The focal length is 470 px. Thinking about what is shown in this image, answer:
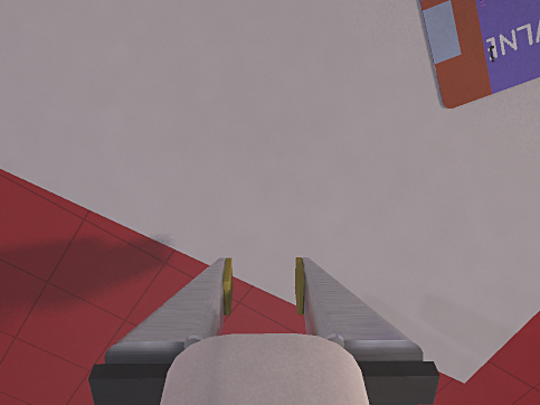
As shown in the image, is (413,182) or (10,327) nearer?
(413,182)

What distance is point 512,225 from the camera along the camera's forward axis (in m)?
0.207

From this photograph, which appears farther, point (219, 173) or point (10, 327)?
point (10, 327)

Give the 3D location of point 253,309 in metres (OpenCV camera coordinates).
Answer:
(-0.008, 0.051, 0.226)

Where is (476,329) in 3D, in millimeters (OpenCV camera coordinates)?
(101, 62, 232)

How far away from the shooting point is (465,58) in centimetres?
17.4

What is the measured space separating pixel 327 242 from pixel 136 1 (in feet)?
0.400

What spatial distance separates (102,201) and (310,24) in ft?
0.363

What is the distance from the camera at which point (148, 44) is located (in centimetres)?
17.1

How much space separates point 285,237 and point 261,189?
26mm

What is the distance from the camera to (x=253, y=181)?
0.643 feet

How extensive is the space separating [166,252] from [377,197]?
0.096 metres

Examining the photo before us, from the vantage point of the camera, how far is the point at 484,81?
17.8cm

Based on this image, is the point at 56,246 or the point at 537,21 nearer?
the point at 537,21

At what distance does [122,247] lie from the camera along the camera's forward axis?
0.210 meters

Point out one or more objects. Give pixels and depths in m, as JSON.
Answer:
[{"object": "card", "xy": [488, 37], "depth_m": 0.171}]

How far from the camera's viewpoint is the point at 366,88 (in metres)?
0.179

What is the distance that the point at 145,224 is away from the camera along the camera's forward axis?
20.4 cm
